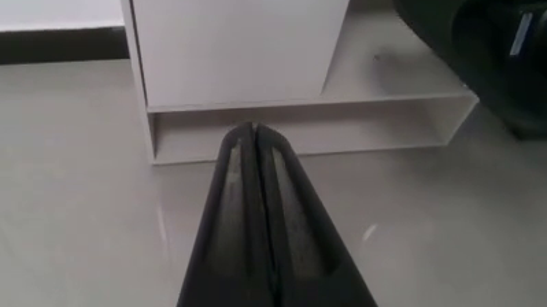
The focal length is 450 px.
the point at 137,25 or the point at 218,67 farther away	the point at 218,67
the point at 239,36 to the point at 218,67 dist	47 mm
foreground pick, the point at 272,45 vs the point at 34,117	the point at 272,45
distance from camera to the point at 448,71	637 mm
depth to the point at 148,81	499 mm
depth at the point at 239,36	477 mm
